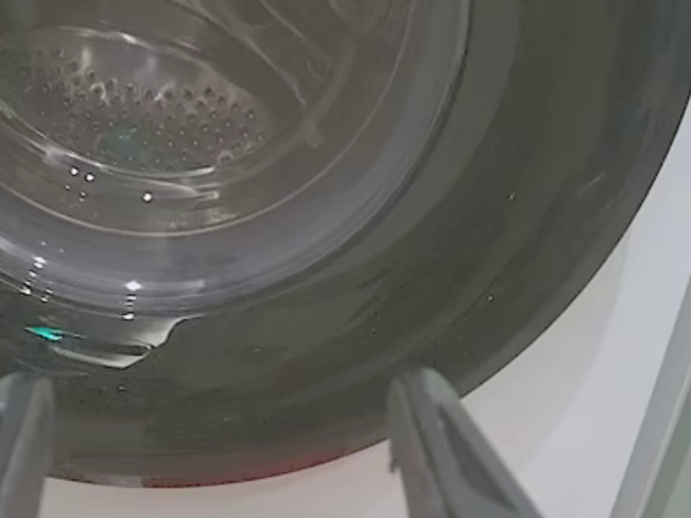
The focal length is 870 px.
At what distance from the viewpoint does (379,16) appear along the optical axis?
17.21 inches

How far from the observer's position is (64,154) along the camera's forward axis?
459mm

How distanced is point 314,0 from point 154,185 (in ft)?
0.430

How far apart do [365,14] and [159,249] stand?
0.563 feet

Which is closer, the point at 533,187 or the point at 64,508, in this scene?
the point at 533,187

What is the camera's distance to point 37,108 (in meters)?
0.443

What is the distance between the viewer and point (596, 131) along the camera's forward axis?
416 millimetres

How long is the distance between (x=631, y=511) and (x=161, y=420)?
0.362 metres

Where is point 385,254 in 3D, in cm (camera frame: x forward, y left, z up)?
(45.5, -1.9, 0.2)

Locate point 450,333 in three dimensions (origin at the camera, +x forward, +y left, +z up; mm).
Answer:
(462, -53, -39)

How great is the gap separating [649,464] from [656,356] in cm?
11.0

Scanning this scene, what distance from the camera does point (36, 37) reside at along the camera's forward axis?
0.425m

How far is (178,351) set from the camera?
46.7 centimetres

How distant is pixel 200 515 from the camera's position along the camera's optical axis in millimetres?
562

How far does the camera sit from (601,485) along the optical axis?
597 mm

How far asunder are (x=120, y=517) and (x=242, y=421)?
14.3 cm

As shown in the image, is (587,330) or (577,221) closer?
(577,221)

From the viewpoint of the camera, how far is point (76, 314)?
0.465 m

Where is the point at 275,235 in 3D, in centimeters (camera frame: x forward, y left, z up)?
(49.3, 4.1, 1.3)

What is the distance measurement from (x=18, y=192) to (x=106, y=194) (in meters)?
0.048
